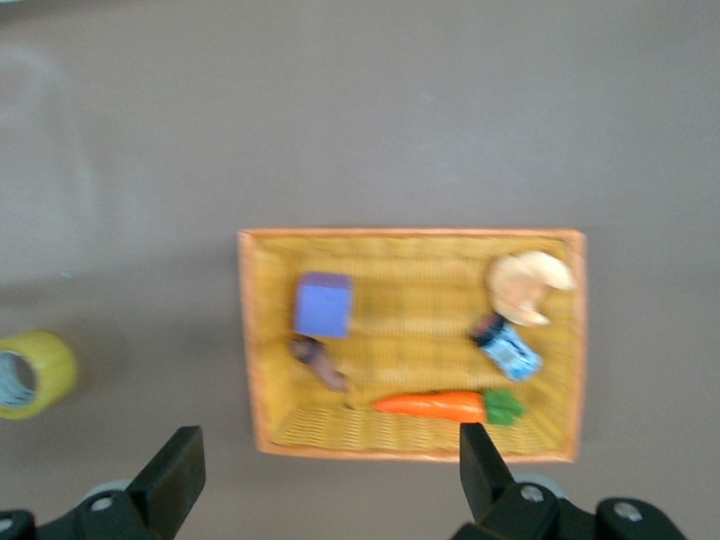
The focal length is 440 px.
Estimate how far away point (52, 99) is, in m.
0.570
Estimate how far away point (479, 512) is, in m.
0.121
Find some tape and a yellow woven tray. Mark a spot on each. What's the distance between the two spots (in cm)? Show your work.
Tape: at (38, 370), depth: about 56.5 cm
Yellow woven tray: at (419, 284), depth: about 56.7 cm
Difference across the image: about 51.1 cm
Depth difference = 56.7 - 56.5 = 0.2 cm
Distance = sqrt(difference across the image^2 + depth difference^2) = sqrt(51.1^2 + 0.2^2) = 51.1 cm
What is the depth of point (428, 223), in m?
0.562
